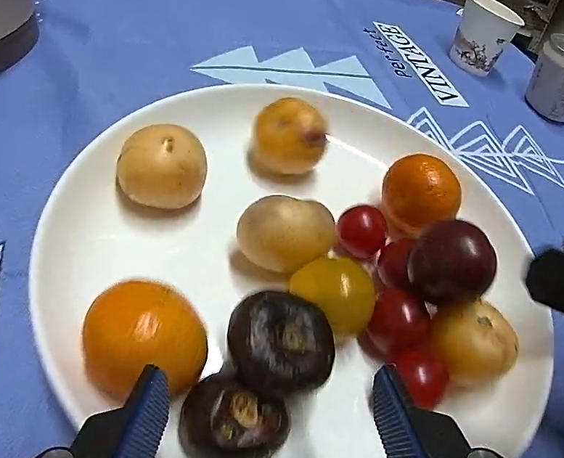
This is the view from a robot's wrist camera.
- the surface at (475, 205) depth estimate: 26.2 centimetres.
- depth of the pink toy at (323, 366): Pink toy not visible.
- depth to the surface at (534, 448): 18.9 centimetres.
